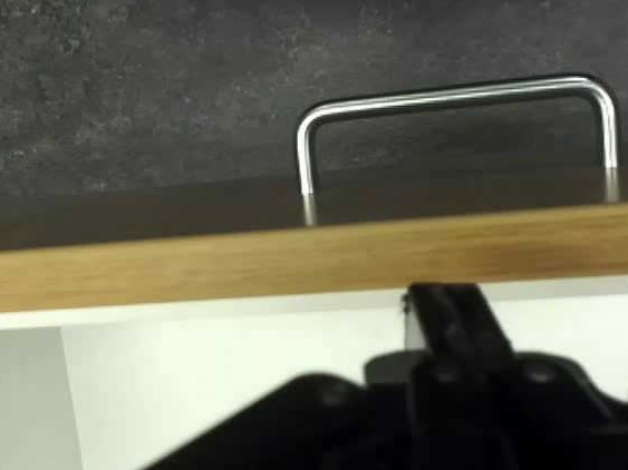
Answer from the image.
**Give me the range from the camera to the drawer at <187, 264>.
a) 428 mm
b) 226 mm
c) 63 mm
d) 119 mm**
b) 226 mm

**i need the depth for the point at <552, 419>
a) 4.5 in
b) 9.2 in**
a) 4.5 in

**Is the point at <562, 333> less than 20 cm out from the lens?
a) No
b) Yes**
a) No

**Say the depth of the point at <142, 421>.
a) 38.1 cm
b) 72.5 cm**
a) 38.1 cm

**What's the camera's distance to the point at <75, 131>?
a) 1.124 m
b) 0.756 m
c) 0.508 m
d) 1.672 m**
a) 1.124 m

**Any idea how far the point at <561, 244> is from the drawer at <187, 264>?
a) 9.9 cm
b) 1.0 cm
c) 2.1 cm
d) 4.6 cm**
a) 9.9 cm

